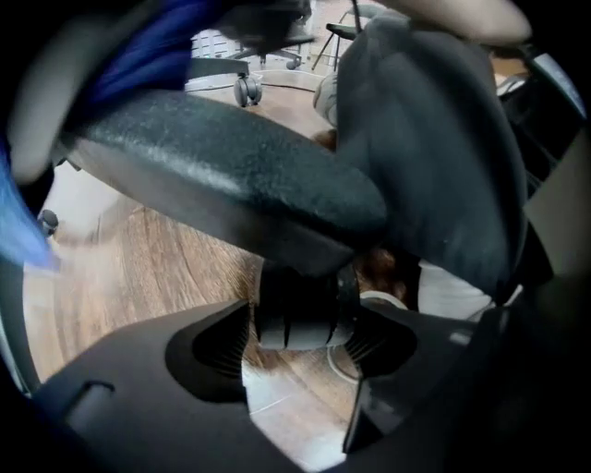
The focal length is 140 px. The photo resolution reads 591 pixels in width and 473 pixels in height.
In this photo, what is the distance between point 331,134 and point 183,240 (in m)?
0.270

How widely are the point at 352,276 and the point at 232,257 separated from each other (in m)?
0.100

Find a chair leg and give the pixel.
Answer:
(218,67)

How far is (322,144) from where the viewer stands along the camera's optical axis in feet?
0.646

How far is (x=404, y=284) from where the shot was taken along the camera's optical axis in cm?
12.9

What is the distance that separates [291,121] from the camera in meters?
0.213

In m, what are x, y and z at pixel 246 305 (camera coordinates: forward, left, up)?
(0.076, 0.030, -0.044)

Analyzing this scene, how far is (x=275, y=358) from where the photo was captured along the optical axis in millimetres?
92

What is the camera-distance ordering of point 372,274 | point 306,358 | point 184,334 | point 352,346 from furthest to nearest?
point 372,274 > point 306,358 > point 352,346 > point 184,334

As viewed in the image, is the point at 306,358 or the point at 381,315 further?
the point at 306,358

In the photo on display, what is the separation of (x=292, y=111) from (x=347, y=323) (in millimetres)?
342

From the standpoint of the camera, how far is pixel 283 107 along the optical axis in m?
0.234

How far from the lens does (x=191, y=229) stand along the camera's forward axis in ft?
0.397

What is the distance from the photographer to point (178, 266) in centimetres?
10.6

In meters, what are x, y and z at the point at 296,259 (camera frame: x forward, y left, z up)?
(0.039, 0.000, -0.008)

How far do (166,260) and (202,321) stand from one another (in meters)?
0.106

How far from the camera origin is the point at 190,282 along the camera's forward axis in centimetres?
10.4

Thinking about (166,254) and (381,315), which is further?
(166,254)
